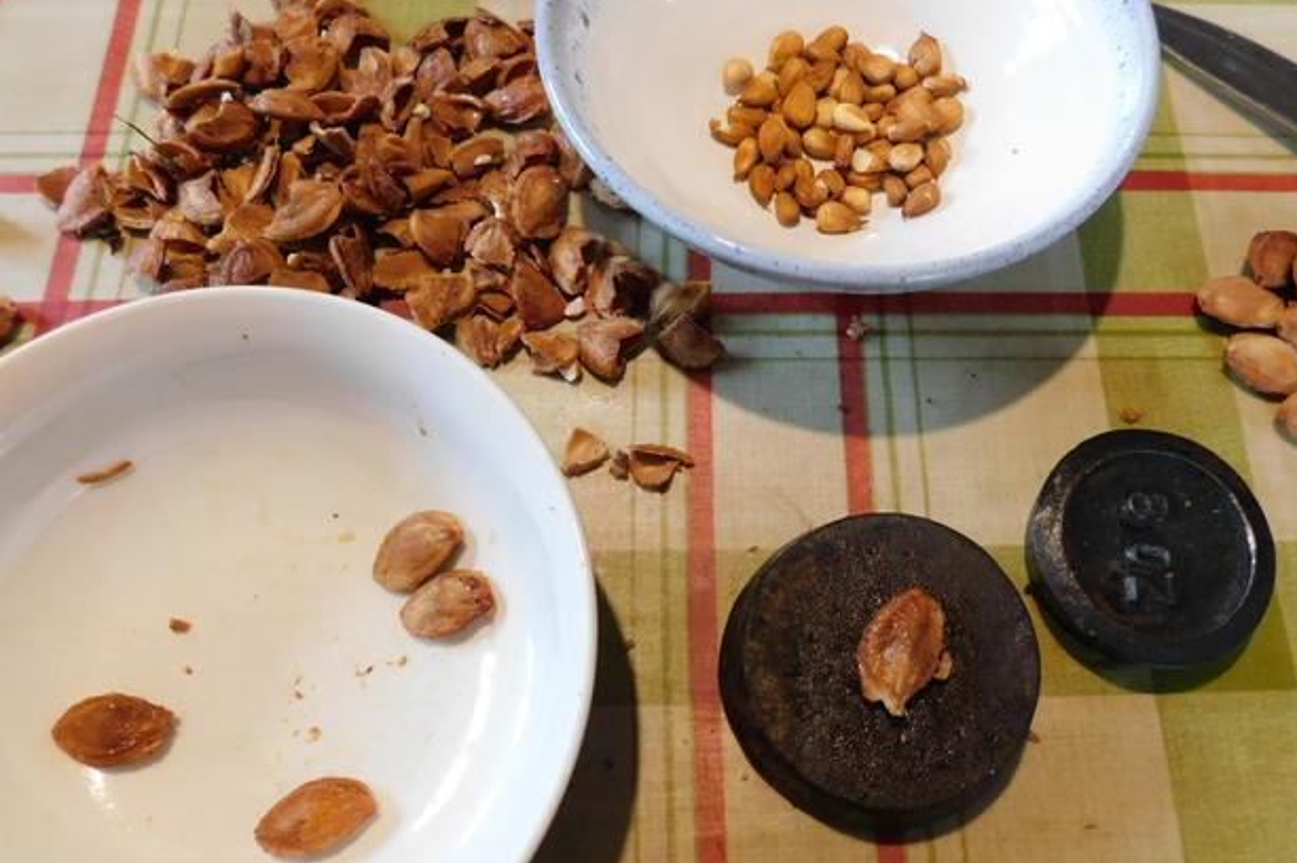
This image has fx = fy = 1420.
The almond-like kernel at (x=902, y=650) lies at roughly 25 cm from the camera.
